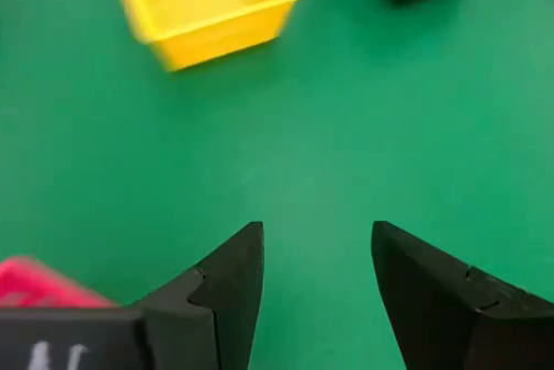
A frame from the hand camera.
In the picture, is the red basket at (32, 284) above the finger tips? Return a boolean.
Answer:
false
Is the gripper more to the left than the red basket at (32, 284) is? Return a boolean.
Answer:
false
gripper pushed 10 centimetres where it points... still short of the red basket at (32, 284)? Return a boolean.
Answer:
false
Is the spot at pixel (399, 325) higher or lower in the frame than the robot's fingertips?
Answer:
lower
